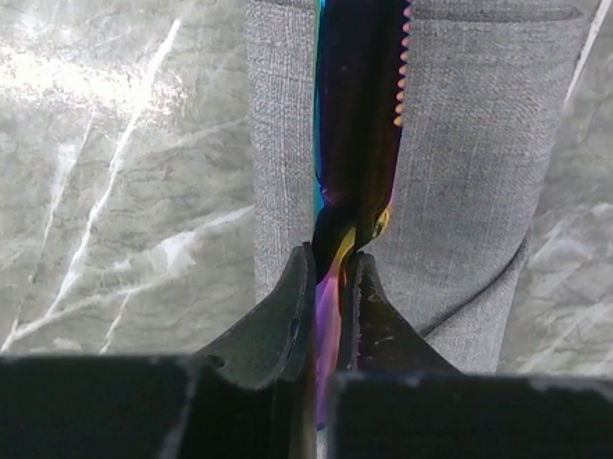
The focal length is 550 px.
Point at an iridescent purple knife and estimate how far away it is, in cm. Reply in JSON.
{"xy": [362, 29], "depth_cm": 11.7}
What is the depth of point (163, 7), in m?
0.145
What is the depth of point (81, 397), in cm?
3.2
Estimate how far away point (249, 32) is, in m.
0.140
